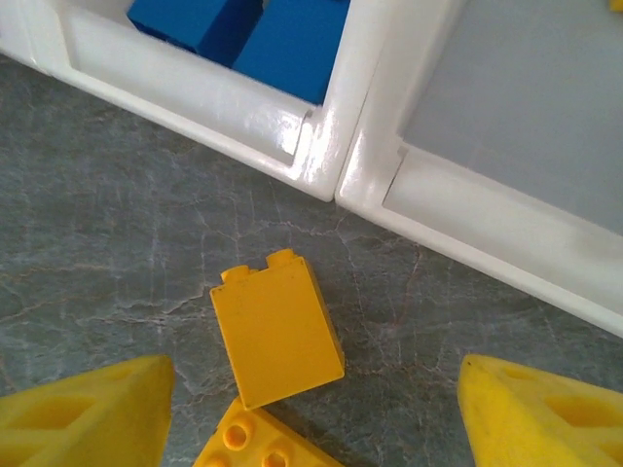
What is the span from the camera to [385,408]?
0.139 m

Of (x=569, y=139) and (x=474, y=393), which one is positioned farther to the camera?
(x=569, y=139)

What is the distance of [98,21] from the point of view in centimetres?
12.4

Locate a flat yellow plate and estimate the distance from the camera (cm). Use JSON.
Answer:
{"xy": [255, 443], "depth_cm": 13.1}

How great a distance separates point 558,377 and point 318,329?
2.43 inches

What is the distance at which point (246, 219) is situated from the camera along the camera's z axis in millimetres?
156

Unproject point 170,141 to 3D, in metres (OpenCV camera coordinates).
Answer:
(-0.063, -0.039, 0.165)

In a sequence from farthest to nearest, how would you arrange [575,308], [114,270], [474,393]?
[114,270], [575,308], [474,393]

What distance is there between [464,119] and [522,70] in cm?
3.2

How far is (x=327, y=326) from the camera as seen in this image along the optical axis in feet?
0.379

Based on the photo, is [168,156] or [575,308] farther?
[168,156]

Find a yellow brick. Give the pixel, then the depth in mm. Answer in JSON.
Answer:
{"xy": [277, 336], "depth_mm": 115}

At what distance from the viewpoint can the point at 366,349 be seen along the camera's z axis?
5.63 inches

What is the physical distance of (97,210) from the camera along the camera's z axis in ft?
0.532

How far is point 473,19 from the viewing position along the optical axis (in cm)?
15.9

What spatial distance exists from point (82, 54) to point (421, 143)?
12.8cm

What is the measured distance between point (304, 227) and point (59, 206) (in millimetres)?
108

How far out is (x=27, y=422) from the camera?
0.066 metres

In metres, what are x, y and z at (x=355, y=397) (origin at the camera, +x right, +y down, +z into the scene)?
(0.015, 0.062, 0.140)
